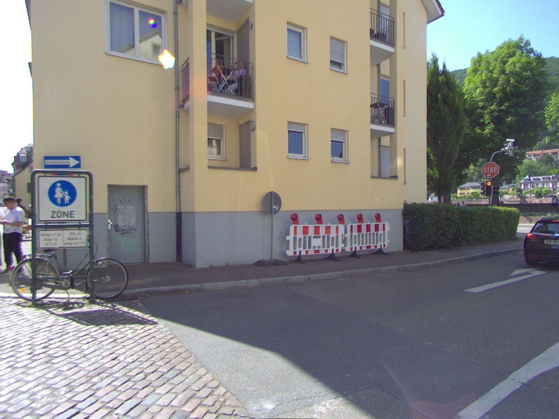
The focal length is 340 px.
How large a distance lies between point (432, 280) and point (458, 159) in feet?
136

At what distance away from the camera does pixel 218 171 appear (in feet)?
29.1

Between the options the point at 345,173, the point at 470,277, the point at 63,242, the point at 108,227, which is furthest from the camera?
the point at 345,173

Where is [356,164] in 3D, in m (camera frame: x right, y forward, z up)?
(2.56, 11.43, 1.45)

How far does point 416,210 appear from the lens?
12.1 metres

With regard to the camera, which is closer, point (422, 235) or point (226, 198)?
point (226, 198)

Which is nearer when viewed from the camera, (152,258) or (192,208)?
(192,208)

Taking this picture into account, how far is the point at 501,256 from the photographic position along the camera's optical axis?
11.5 metres

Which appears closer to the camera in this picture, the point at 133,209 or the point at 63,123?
the point at 63,123

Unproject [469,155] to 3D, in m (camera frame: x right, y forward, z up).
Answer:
(22.40, 40.13, 6.12)

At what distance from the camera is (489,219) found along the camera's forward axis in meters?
15.6

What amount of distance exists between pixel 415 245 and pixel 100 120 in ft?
34.6

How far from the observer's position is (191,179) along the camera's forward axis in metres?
8.46

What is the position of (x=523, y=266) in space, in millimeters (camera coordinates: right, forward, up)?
(6849, 9464, -1533)

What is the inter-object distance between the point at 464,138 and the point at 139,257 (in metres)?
35.2

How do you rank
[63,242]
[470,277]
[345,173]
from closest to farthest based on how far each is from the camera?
[63,242] → [470,277] → [345,173]

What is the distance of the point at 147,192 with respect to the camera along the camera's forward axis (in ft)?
30.0

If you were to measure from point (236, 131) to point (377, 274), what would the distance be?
18.8ft

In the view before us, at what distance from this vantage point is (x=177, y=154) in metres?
9.60

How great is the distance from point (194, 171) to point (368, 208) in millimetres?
6137

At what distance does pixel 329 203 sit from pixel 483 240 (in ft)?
30.2

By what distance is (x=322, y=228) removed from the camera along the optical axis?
10.3 metres

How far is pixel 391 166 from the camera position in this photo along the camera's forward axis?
493 inches
